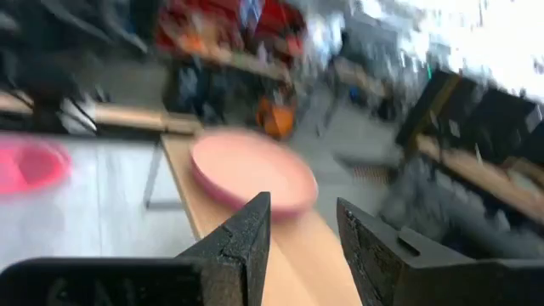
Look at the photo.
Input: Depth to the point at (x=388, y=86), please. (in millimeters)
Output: 4145 mm
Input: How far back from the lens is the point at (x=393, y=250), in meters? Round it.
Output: 0.06 m
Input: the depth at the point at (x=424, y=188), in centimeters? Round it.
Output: 246 cm
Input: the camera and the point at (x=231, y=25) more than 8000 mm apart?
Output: No
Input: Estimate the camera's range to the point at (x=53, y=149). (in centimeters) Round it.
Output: 51 cm
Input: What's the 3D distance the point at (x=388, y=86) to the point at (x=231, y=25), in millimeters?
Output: 2441 mm
